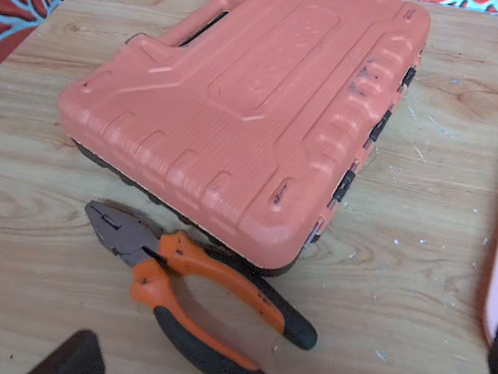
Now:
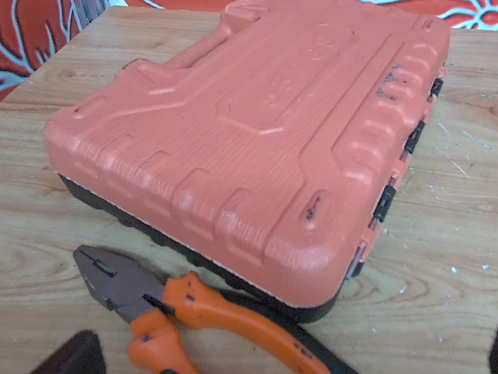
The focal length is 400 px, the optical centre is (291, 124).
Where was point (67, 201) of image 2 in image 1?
[77, 156]
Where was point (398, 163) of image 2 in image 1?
[361, 150]
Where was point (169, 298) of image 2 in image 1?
[162, 251]
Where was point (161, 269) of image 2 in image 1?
[157, 223]
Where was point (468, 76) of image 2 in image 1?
[445, 60]
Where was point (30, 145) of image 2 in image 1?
[41, 99]
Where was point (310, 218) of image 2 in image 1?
[277, 202]
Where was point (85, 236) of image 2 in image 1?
[94, 189]
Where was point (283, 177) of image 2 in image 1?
[259, 163]
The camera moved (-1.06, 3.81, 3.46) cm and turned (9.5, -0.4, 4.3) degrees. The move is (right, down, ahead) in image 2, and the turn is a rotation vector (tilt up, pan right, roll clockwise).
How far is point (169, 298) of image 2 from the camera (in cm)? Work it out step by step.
Same point in image 1: (162, 251)
Lens distortion: small, but non-square pixels can throw off triangulation
Depth by eye ≈ 19.4 cm
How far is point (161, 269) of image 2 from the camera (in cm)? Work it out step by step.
Same point in image 1: (157, 223)
Lens distortion: small, but non-square pixels can throw off triangulation
Depth by eye ≈ 22.5 cm
